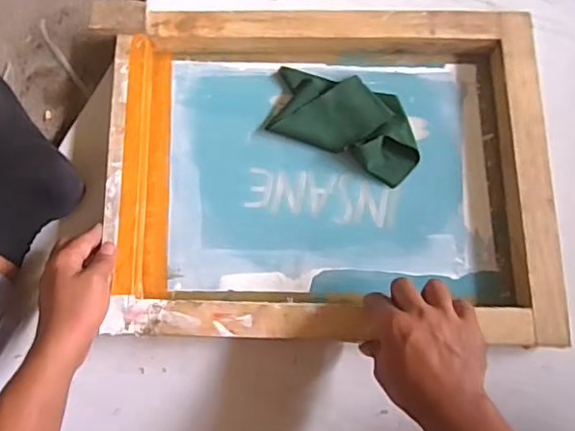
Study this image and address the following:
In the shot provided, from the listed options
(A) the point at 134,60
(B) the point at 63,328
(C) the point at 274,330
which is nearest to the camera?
(B) the point at 63,328

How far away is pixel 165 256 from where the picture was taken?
2.114 ft

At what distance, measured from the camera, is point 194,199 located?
65.8 cm

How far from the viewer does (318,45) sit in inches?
26.60

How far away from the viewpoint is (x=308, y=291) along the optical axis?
63.9 cm

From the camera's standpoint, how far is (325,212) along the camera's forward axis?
0.660m

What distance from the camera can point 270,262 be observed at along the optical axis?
2.128ft

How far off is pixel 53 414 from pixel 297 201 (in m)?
0.332

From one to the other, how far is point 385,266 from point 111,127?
1.110 feet

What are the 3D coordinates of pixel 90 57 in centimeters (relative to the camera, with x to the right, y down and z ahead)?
(-24.7, -19.8, 71.1)

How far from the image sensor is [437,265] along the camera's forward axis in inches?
25.71

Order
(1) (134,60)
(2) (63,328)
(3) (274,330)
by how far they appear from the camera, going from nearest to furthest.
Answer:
1. (2) (63,328)
2. (3) (274,330)
3. (1) (134,60)

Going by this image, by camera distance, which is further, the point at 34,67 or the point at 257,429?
the point at 34,67

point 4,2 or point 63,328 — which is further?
point 4,2

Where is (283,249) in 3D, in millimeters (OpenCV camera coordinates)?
(-6, 38, 651)

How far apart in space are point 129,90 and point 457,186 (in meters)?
0.384

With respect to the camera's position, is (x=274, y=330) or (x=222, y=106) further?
(x=222, y=106)

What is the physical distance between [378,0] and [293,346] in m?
0.425

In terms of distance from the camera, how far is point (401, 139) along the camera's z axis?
2.208 ft

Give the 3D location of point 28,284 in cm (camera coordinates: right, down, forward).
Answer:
(-28.2, 7.5, 61.3)

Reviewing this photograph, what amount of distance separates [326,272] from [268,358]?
11.2 cm

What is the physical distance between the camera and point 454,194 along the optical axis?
675mm

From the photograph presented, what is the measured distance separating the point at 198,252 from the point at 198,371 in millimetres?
130
